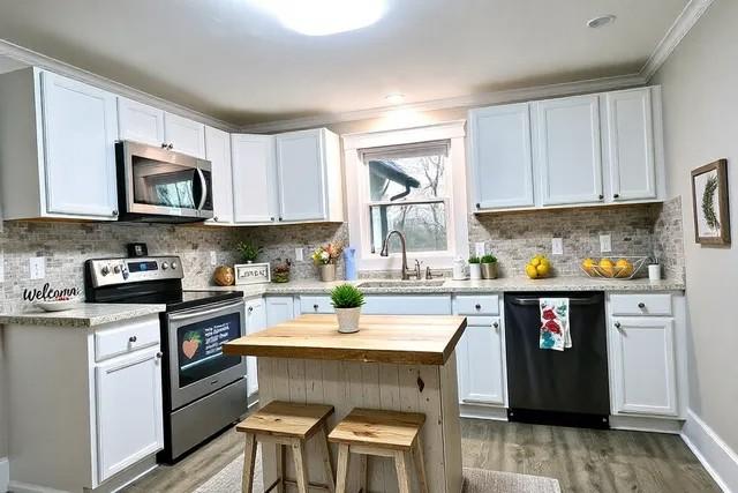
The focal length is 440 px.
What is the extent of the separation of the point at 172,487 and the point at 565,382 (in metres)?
2.37

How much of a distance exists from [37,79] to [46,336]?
4.24 ft

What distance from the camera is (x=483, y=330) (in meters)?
3.01

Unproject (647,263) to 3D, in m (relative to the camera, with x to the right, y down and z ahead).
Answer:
(1.99, 0.12, 3.15)

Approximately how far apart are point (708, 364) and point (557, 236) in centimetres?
134

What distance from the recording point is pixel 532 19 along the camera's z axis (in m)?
2.32

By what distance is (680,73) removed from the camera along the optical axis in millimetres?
2527

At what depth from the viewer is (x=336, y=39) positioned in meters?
2.45

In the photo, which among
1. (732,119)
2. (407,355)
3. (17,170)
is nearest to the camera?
(407,355)

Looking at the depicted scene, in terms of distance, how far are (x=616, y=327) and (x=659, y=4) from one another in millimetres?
1790

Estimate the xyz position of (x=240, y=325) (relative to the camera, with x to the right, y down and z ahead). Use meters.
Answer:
(-0.93, 0.57, 3.20)

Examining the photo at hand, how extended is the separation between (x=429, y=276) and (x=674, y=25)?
2235mm

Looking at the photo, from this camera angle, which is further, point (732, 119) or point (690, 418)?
point (690, 418)

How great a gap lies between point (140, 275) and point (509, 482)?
259cm

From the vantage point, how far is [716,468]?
218 centimetres

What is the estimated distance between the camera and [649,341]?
2680 millimetres

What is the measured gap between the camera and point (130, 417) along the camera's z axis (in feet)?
7.61

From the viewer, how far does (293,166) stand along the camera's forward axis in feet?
12.4

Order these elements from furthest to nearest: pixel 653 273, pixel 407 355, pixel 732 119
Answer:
pixel 653 273, pixel 732 119, pixel 407 355

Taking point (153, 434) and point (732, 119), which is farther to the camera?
point (153, 434)

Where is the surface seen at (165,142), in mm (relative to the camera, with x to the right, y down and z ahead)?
(-1395, -711, 3025)

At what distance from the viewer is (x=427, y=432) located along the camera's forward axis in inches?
68.3
